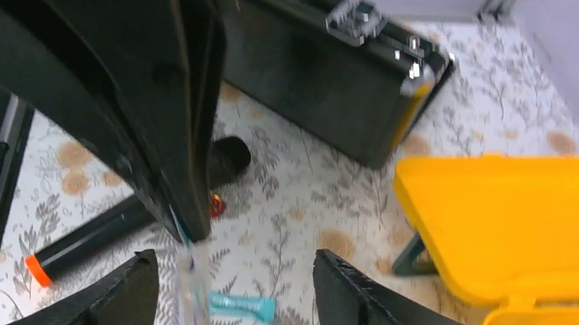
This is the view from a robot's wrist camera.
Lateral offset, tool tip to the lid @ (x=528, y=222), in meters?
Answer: Close to 0.265 m to the right.
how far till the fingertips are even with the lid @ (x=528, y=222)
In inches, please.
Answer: 5.9 in in the pointing direction.
